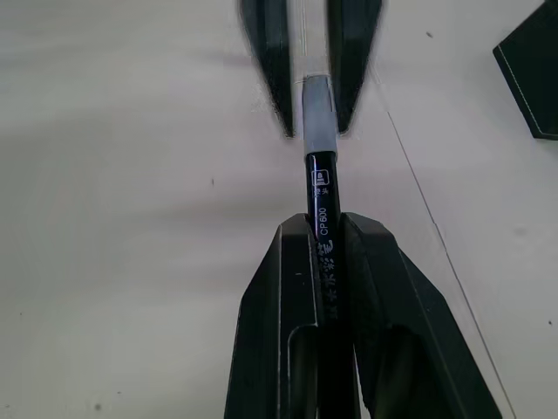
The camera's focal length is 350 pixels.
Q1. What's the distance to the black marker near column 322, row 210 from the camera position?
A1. 92 millimeters

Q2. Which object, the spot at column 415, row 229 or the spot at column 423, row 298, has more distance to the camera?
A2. the spot at column 415, row 229

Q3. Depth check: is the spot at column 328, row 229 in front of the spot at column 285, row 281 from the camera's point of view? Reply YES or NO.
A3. NO

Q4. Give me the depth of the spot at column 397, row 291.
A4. 62 millimeters

